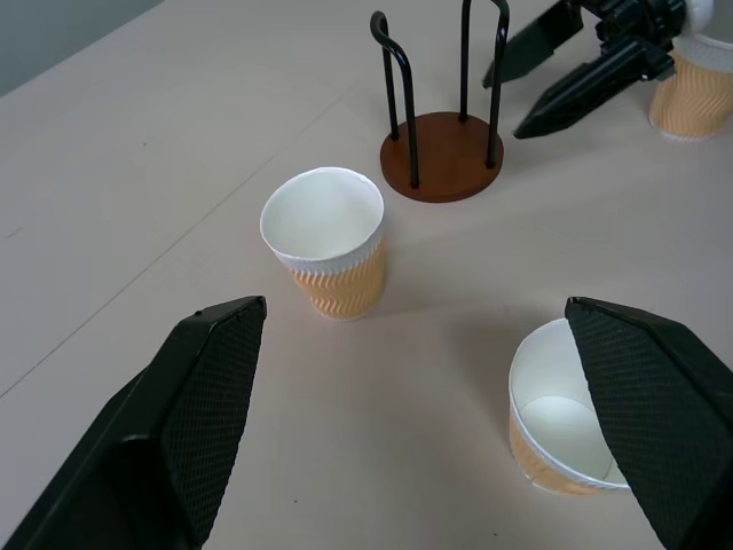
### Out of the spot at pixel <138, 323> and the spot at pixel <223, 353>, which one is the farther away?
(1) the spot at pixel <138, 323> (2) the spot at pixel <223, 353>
1

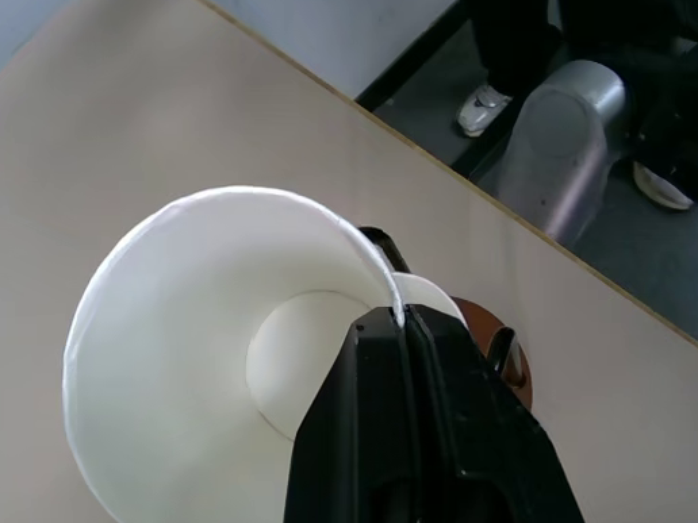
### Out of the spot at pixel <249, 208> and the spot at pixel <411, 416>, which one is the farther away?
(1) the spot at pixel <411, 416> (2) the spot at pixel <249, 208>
2

